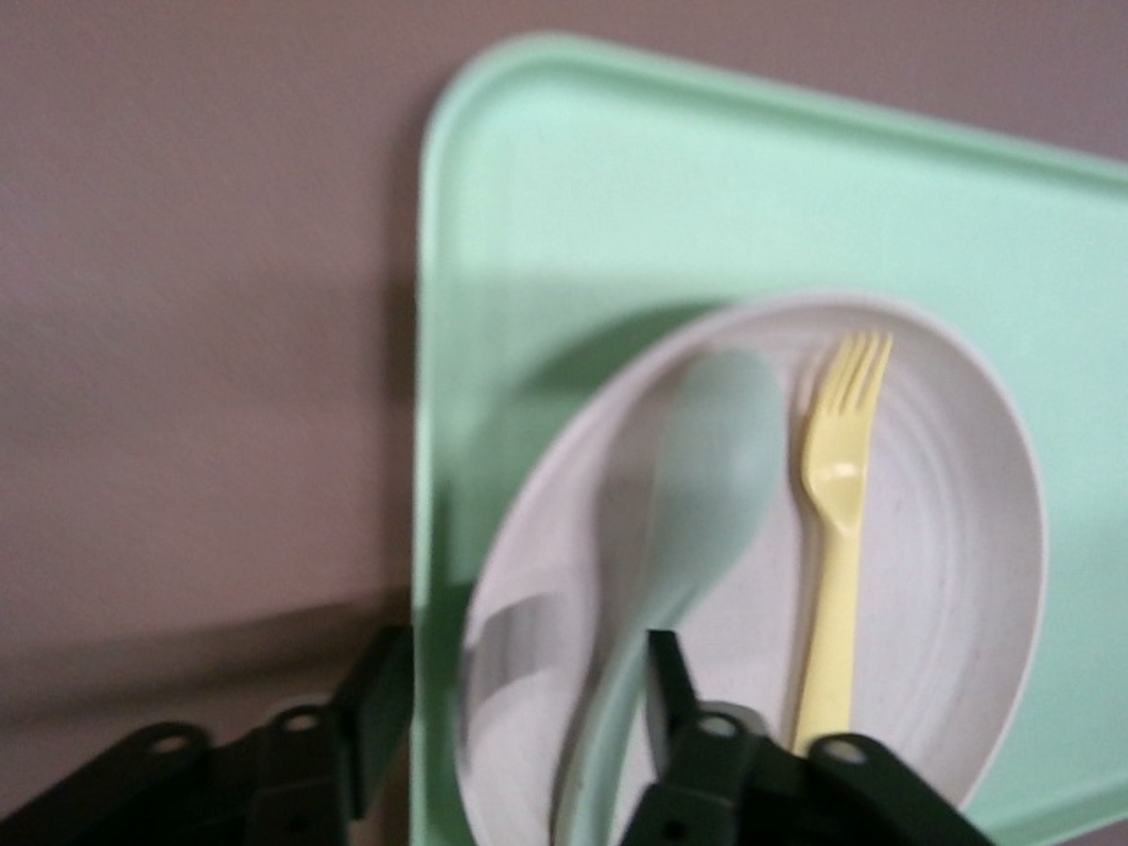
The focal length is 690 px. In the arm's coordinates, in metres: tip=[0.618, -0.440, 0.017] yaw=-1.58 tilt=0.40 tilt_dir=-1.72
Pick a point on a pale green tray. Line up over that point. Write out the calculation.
Pale green tray: at (617, 192)
Going straight down, the gripper lands at: (519, 678)
Gap right in the picture ≈ 0.035 m
Gap up in the picture ≈ 0.119 m
Picture right, in the arm's axes = (cos(yaw), sin(yaw)) = (cos(-1.58), sin(-1.58)) = (-0.009, -1.000)
Picture up, in the arm's axes = (-sin(yaw), cos(yaw)) = (1.000, -0.009)
Move = gap right × picture right + gap up × picture up = 0.035 × (-0.009, -1.000) + 0.119 × (1.000, -0.009) = (0.119, -0.036) m
Target = tip + move = (0.618, -0.440) + (0.119, -0.036) = (0.737, -0.476) m
Distance to move = √(0.119² + (-0.036)²) = 0.124 m
Lined up before the move (within 0.02 m)? 0.124 ≥ 0.02, so no
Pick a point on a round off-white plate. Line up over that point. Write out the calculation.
Round off-white plate: at (954, 536)
Going straight down, the gripper lands at: (519, 678)
Gap right in the picture ≈ 0.162 m
Gap up in the picture ≈ 0.011 m
Picture right, in the arm's axes = (cos(yaw), sin(yaw)) = (cos(-1.58), sin(-1.58)) = (-0.009, -1.000)
Picture up, in the arm's axes = (-sin(yaw), cos(yaw)) = (1.000, -0.009)
Move = gap right × picture right + gap up × picture up = 0.162 × (-0.009, -1.000) + 0.011 × (1.000, -0.009) = (0.010, -0.162) m
Target = tip + move = (0.618, -0.440) + (0.010, -0.162) = (0.628, -0.602) m
Distance to move = √(0.010² + (-0.162)²) = 0.162 m
Lined up before the move (within 0.02 m)? 0.162 ≥ 0.02, so no
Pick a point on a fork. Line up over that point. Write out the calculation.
Fork: at (836, 445)
Going straight down, the gripper lands at: (519, 678)
Gap right in the picture ≈ 0.101 m
Gap up in the picture ≈ 0.050 m
Picture right, in the arm's axes = (cos(yaw), sin(yaw)) = (cos(-1.58), sin(-1.58)) = (-0.009, -1.000)
Picture up, in the arm's axes = (-sin(yaw), cos(yaw)) = (1.000, -0.009)
Move = gap right × picture right + gap up × picture up = 0.101 × (-0.009, -1.000) + 0.050 × (1.000, -0.009) = (0.049, -0.101) m
Target = tip + move = (0.618, -0.440) + (0.049, -0.101) = (0.667, -0.541) m
Distance to move = √(0.049² + (-0.101)²) = 0.112 m
Lined up before the move (within 0.02 m)? 0.112 ≥ 0.02, so no
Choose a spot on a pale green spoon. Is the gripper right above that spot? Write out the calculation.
Pale green spoon: at (723, 453)
Going straight down, the gripper lands at: (519, 678)
Gap right in the picture ≈ 0.059 m
Gap up in the picture ≈ 0.052 m
Picture right, in the arm's axes = (cos(yaw), sin(yaw)) = (cos(-1.58), sin(-1.58)) = (-0.009, -1.000)
Picture up, in the arm's axes = (-sin(yaw), cos(yaw)) = (1.000, -0.009)
Move = gap right × picture right + gap up × picture up = 0.059 × (-0.009, -1.000) + 0.052 × (1.000, -0.009) = (0.051, -0.059) m
Target = tip + move = (0.618, -0.440) + (0.051, -0.059) = (0.669, -0.499) m
Distance to move = √(0.051² + (-0.059)²) = 0.078 m
Lined up (within 0.02 m)? 0.078 ≥ 0.02, so no
